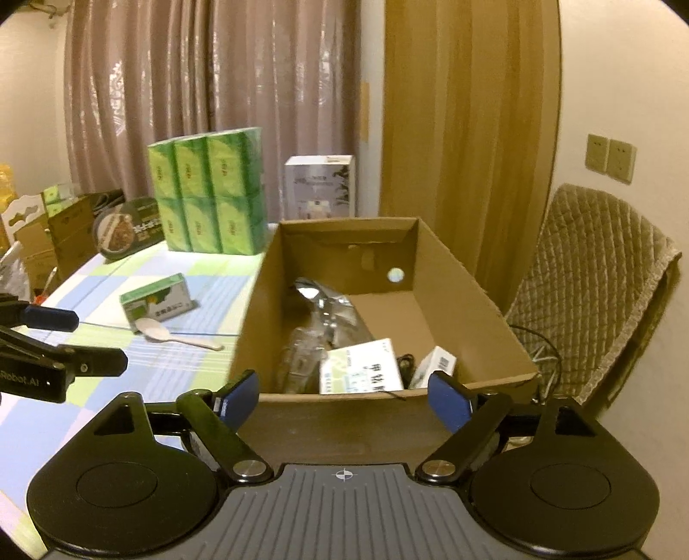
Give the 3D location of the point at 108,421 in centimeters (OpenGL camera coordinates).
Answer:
(-6.2, -3.2, -6.4)

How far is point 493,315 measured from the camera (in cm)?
25.7

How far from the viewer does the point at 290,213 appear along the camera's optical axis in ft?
2.178

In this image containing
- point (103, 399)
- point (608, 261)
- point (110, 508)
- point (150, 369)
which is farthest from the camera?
point (608, 261)

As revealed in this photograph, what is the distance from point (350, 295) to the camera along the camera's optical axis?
51.8cm

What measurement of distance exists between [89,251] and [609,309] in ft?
6.098

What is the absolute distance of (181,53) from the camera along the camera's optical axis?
110.2cm

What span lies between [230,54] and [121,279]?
1308 millimetres

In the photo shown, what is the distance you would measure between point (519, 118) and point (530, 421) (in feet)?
2.845

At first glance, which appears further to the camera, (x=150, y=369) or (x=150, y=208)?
(x=150, y=208)

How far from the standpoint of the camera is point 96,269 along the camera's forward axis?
612 mm

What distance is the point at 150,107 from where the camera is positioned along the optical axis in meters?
1.228

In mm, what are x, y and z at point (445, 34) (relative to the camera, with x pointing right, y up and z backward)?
(242, 629, -548)

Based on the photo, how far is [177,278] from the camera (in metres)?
0.463

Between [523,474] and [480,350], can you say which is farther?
[480,350]

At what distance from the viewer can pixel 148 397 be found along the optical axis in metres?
0.328

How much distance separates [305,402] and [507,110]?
83.8 cm

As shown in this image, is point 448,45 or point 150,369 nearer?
point 150,369

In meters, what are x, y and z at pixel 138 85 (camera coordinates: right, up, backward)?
(-1.094, 1.138, -1.174)

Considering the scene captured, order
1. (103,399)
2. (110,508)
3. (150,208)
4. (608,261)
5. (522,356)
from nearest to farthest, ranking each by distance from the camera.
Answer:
(110,508) → (522,356) → (103,399) → (608,261) → (150,208)

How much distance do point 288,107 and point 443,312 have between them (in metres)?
1.387

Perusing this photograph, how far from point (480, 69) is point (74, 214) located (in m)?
1.596

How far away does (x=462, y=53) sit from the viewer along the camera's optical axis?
0.571m
